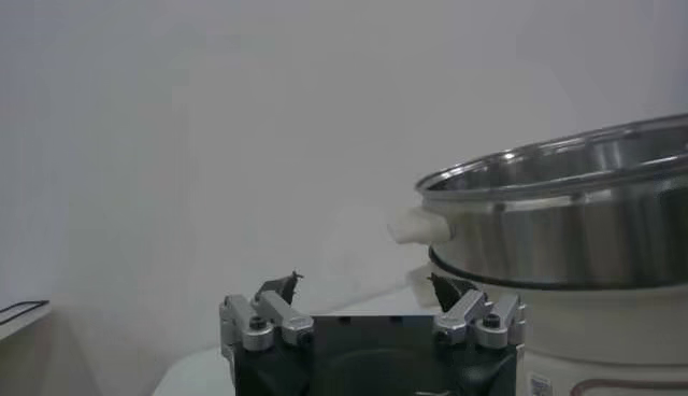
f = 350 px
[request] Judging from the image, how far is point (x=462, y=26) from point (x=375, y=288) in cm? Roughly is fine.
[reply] It comes to 49cm.
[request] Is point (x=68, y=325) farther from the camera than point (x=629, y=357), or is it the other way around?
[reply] The more distant is point (x=68, y=325).
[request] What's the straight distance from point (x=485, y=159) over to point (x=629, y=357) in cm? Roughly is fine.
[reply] About 28cm, straight-line.
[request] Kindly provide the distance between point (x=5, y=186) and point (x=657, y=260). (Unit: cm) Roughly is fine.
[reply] 78cm
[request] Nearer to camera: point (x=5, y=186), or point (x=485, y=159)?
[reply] That's point (x=485, y=159).
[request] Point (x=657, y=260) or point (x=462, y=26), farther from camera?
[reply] Point (x=462, y=26), by depth.
